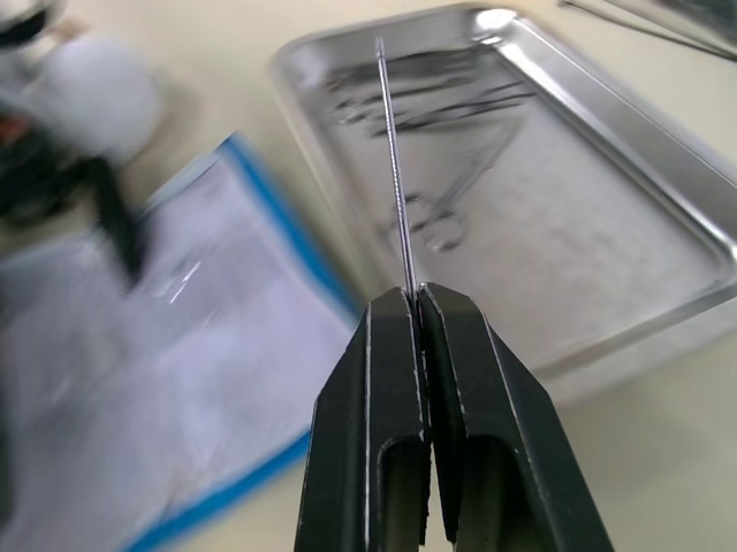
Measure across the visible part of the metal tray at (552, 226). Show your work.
Real size ≈ 32.0 cm
Endpoints: (290, 45), (713, 337)
Size in the image = sqrt((713 - 290)^2 + (337 - 45)^2) = 514 px
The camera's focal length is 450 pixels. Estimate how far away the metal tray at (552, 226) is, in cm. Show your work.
Depth = focal length * real size / size in the image = 450 * 32.0 / 514 = 28.0 cm
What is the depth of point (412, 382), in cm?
6.3
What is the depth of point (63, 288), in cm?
21.8
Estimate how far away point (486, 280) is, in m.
0.232
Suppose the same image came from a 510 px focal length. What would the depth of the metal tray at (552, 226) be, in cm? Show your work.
Depth = focal length * real size / size in the image = 510 * 32.0 / 514 = 31.8 cm
